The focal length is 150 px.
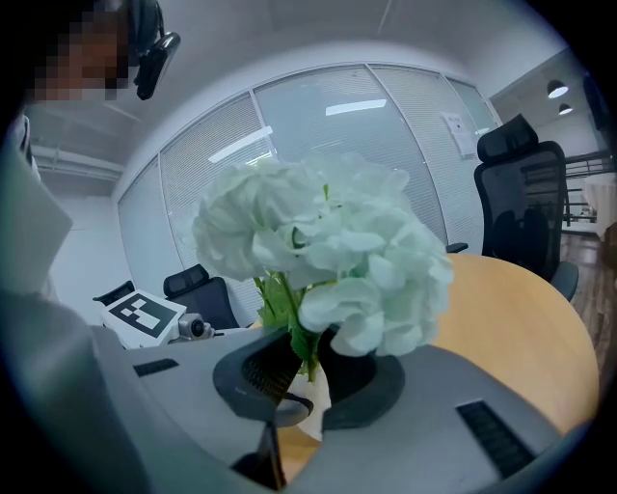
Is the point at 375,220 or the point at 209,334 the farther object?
the point at 209,334

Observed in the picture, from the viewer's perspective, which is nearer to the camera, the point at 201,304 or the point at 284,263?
the point at 284,263

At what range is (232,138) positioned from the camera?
892mm

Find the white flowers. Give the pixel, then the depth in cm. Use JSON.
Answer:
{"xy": [328, 256], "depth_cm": 6.8}

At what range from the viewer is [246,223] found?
7.7cm

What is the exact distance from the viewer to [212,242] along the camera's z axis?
0.263 ft

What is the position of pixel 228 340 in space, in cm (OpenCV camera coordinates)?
(-4.7, 5.4, 6.8)

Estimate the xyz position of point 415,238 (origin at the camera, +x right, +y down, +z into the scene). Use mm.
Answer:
(56, -4, 68)

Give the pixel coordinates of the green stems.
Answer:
(292, 304)

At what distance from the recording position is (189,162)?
921mm

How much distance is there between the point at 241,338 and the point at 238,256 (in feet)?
0.160

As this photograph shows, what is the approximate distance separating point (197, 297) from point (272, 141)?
1234 millimetres

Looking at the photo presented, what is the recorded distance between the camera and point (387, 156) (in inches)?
34.65

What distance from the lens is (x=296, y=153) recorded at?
900 mm

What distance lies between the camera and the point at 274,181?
75 millimetres

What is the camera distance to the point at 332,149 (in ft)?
2.916

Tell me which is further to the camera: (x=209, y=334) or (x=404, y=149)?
(x=404, y=149)

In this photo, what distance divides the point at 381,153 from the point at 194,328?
1236 mm

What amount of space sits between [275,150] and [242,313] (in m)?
1.246
